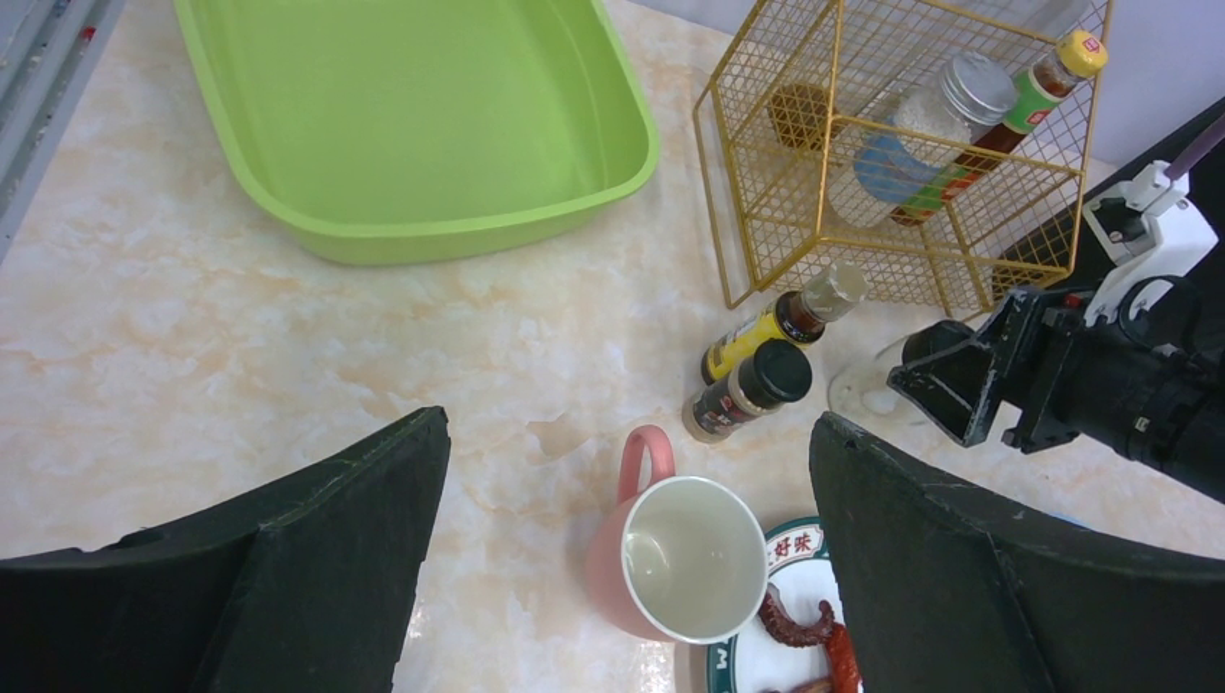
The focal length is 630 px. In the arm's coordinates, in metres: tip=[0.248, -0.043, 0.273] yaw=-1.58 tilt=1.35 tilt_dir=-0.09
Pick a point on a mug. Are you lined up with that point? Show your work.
Mug: pixel (678, 547)
Going straight down, the gripper lands at: (473, 563)
Error right in the image ≈ 0.119 m
Error up in the image ≈ 0.011 m
Image right, in the arm's axes = (cos(yaw), sin(yaw)) = (cos(-1.58), sin(-1.58)) = (-0.009, -1.000)
Image up, in the arm's axes = (-sin(yaw), cos(yaw)) = (1.000, -0.009)
Move = error right * image right + error up * image up = 0.119 * (-0.009, -1.000) + 0.011 * (1.000, -0.009) = (0.010, -0.119) m
Goal = tip + move = (0.248, -0.043) + (0.010, -0.119) = (0.258, -0.162) m
Length of the move = sqrt(0.010^2 + (-0.119)^2) = 0.119 m
Lined up (within 0.02 m)? 0.119 >= 0.02, so no
